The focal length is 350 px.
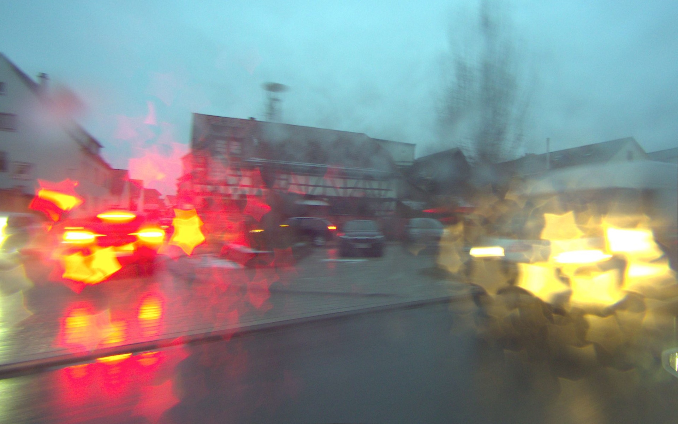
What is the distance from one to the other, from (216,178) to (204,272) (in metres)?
4.41

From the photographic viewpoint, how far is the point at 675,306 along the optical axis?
5.72 m

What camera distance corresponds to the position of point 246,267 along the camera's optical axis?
9156mm

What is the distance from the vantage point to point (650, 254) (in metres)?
4.94

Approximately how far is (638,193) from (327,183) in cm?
2743

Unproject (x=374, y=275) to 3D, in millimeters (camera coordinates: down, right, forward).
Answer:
(1443, 806, 8573)

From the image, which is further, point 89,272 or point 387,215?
point 387,215

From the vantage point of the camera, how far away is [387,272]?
8.68 m

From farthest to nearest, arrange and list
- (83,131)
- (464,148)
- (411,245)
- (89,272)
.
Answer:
(83,131)
(411,245)
(464,148)
(89,272)

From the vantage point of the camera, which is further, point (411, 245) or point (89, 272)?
point (411, 245)

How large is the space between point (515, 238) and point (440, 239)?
28.3 ft

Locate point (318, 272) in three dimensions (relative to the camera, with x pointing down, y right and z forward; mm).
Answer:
(1373, -568, 8649)

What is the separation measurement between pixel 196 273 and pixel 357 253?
623cm

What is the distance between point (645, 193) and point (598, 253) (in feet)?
4.55

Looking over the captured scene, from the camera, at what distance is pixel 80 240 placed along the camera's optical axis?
761 centimetres

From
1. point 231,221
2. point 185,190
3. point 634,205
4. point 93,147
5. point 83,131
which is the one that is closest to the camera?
point 634,205

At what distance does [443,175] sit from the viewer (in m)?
10.00

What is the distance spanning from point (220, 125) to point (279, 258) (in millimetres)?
4852

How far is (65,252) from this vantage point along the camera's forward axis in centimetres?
741

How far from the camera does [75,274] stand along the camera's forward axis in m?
7.49

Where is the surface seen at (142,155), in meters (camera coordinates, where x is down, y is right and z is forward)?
(-1.34, -4.70, 8.22)

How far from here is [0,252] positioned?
9808 millimetres

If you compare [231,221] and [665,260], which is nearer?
[665,260]
